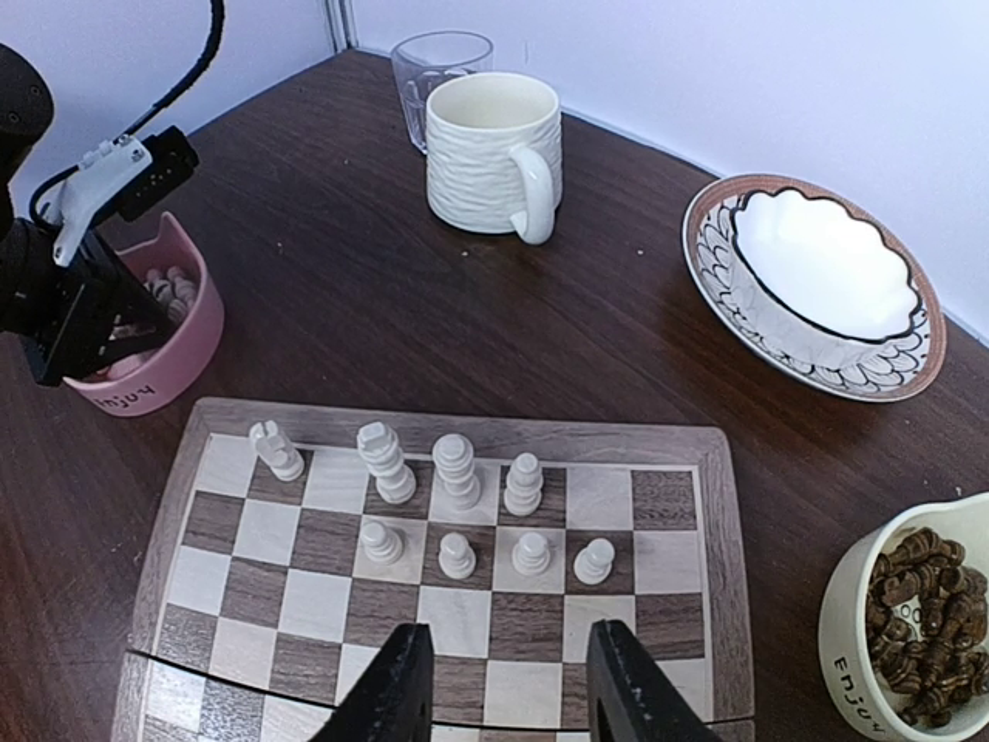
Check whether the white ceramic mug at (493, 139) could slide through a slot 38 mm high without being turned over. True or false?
False
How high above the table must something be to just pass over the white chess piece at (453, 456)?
73 mm
